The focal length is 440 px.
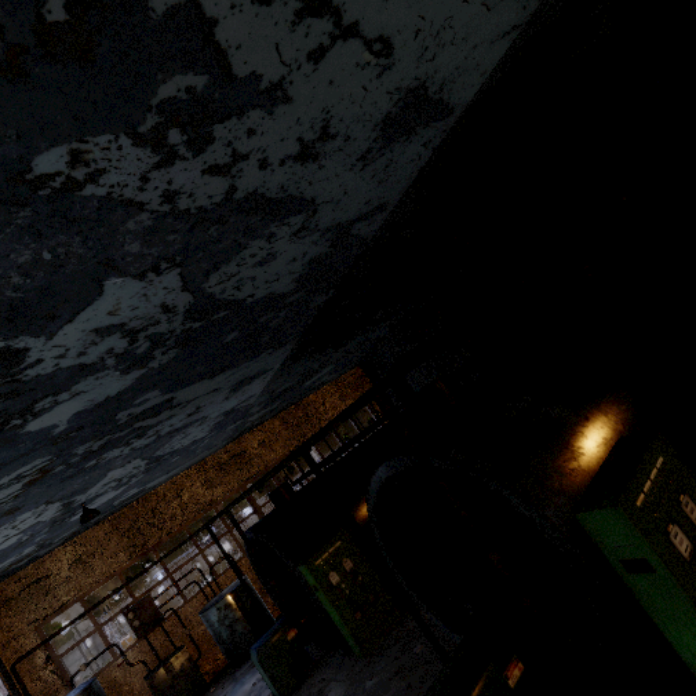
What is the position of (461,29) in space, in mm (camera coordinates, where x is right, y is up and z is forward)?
(1128, 3172, 4530)

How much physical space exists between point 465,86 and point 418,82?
3.43ft

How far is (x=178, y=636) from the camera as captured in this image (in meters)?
15.5

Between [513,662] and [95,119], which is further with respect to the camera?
[513,662]

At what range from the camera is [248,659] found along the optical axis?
574 inches

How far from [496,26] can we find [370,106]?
1.69 m

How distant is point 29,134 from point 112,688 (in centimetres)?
1787

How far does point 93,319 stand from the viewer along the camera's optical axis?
4.83 meters

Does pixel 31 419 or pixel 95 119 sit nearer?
pixel 95 119

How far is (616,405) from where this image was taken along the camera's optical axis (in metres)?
5.75

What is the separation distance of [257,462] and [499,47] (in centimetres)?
1780

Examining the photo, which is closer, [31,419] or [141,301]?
[141,301]

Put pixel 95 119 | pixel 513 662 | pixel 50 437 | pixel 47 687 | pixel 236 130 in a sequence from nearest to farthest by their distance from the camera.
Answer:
pixel 95 119 < pixel 236 130 < pixel 513 662 < pixel 50 437 < pixel 47 687

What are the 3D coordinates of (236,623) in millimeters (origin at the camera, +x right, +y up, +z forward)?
(-3845, -9493, 14824)

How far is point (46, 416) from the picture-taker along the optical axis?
6124 millimetres

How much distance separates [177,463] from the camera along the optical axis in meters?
15.6

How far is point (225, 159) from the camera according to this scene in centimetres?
401

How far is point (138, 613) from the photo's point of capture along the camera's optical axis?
591 inches

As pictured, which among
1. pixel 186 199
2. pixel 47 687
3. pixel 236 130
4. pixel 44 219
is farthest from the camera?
pixel 47 687

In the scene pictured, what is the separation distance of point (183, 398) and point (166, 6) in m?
7.85

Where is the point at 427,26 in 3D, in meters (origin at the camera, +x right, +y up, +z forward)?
(0.74, 2.95, 4.19)

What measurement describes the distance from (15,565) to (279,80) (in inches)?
645

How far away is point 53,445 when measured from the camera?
716cm
